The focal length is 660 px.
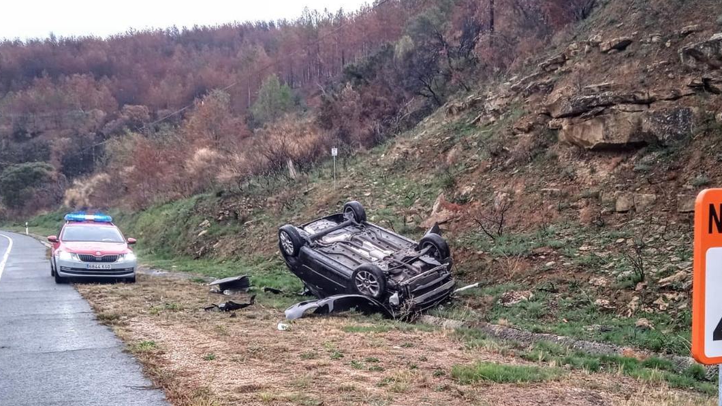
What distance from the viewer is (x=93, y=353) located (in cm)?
744

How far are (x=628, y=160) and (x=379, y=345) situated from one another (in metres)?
8.42

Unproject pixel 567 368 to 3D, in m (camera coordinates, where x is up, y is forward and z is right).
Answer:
(-1.79, 7.14, 2.22)

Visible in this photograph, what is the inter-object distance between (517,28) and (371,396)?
19571mm

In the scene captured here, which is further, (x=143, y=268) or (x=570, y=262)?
(x=143, y=268)

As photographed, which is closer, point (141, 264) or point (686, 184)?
point (686, 184)

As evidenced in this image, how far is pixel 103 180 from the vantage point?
52.5 m

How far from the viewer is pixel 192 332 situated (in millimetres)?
8595

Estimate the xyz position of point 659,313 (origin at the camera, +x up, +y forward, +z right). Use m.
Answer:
(-1.56, 9.37, 4.21)

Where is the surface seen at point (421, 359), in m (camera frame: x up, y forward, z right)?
(-1.67, 7.07, 0.65)

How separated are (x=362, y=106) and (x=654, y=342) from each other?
2127 centimetres

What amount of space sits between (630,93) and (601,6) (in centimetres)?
575

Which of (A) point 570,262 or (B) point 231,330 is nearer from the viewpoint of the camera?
(B) point 231,330

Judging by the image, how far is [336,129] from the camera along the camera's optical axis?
28.6 metres

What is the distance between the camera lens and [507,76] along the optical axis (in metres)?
20.7

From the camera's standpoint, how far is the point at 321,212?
2033cm

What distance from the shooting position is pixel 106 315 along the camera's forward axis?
9.74 meters

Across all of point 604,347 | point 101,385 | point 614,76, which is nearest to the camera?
point 101,385

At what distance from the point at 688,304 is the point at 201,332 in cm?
667

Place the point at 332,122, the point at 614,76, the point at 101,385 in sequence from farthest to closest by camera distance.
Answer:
1. the point at 332,122
2. the point at 614,76
3. the point at 101,385

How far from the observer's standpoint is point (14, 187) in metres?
69.5

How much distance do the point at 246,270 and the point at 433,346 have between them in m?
10.6

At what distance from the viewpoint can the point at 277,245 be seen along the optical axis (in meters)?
19.4
